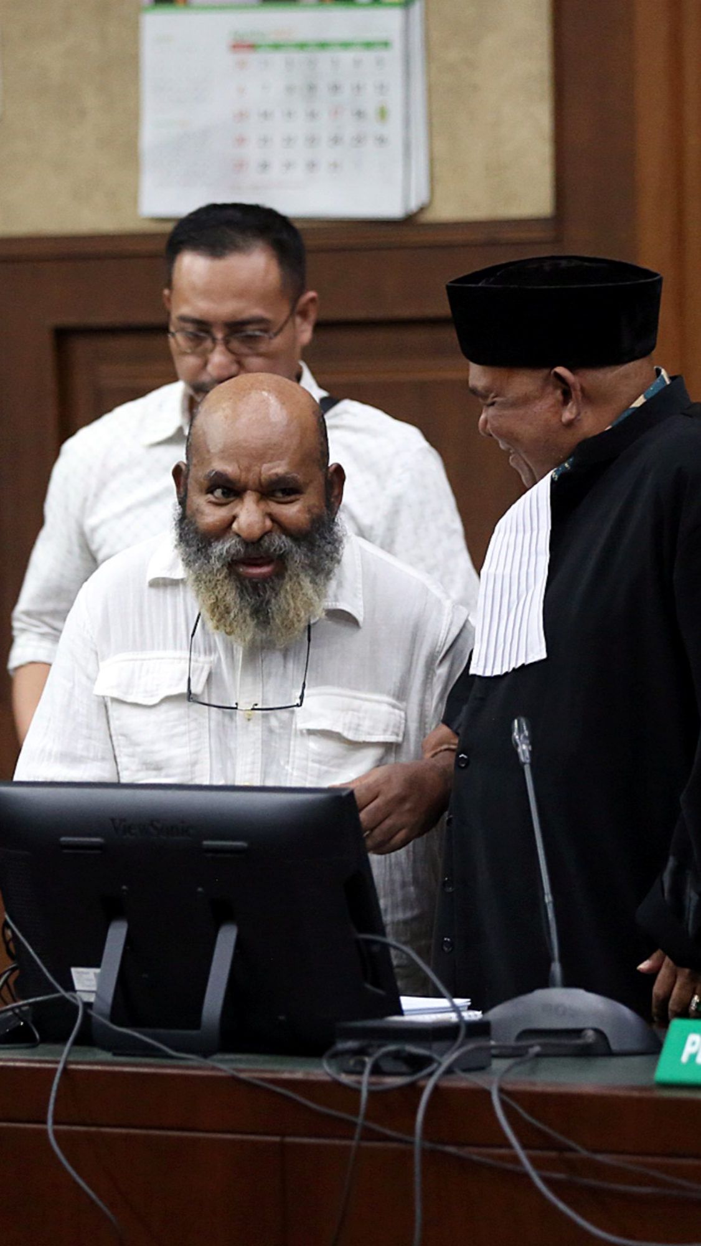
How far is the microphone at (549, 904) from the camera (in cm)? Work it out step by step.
Edge pixels: (518, 717), (561, 988)
True size across the line of sight ≈ 29.6 cm
Size in the image = sqrt((561 - 518)^2 + (988 - 717)^2) = 274 px
Focal length ≈ 6910 px
Distance from the camera = focal length * true size / size in the image = 6910 * 29.6 / 274 = 746.5 cm
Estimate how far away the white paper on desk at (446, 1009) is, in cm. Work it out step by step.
Edge pixels: (402, 1008), (480, 1012)
True size across the line of sight ≈ 8.5 cm
Size in the image = sqrt((480 - 402)^2 + (1012 - 1008)^2) = 78 px
Distance from the camera = focal length * true size / size in the image = 6910 * 8.5 / 78 = 753.0 cm
